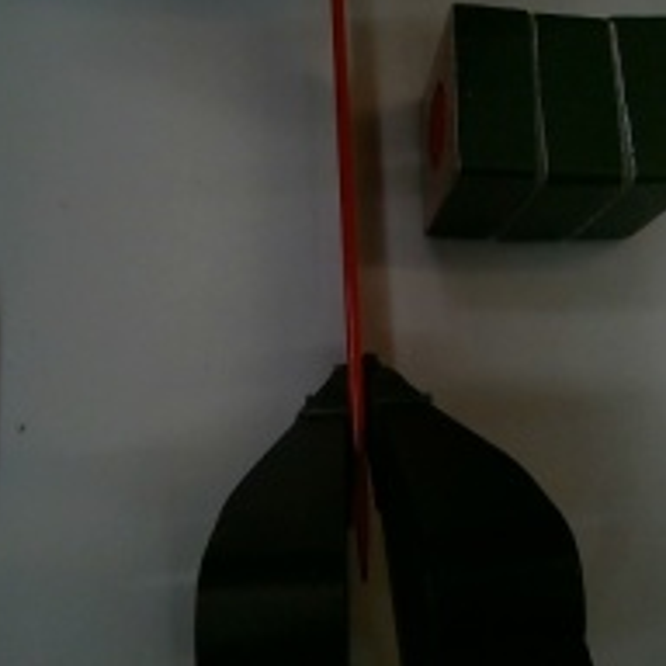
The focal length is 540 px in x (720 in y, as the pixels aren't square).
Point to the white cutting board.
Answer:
(140, 189)

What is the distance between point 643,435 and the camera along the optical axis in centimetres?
14.5

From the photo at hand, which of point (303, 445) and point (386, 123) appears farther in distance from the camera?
point (386, 123)

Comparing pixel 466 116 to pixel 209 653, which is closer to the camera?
pixel 209 653

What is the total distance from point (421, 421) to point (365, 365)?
0.03 meters

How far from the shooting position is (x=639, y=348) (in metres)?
0.15

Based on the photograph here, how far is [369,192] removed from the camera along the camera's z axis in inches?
6.03

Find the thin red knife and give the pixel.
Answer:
(341,189)

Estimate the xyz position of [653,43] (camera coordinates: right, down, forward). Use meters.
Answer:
(0.077, -0.052, 0.125)

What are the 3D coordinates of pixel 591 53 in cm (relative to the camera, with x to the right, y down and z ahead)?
(6.2, -5.0, 12.5)

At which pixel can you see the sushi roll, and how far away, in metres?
[574,119], 0.122 metres

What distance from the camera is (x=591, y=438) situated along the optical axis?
0.14 metres

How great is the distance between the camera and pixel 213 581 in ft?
0.24

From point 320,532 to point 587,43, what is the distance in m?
0.11

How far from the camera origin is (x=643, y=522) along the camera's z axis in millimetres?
142

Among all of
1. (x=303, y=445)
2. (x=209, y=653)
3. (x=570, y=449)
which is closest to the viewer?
(x=209, y=653)

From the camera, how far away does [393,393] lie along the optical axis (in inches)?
4.72

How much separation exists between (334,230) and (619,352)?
8.4 centimetres

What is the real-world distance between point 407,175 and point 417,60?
2.8cm

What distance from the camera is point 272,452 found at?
9.8cm
